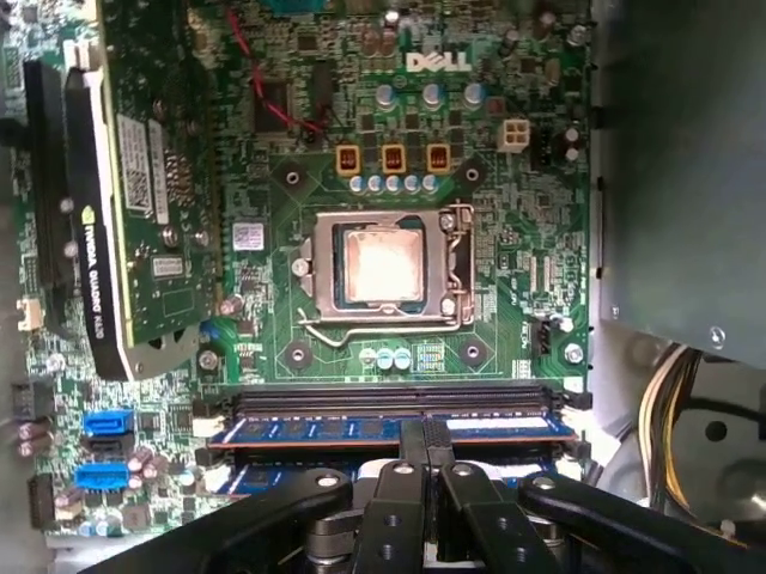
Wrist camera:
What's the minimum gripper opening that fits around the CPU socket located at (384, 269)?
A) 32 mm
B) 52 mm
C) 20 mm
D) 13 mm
B
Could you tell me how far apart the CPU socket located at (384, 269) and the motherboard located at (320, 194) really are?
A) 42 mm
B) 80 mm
A
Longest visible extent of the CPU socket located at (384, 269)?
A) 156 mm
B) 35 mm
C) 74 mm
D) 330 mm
C
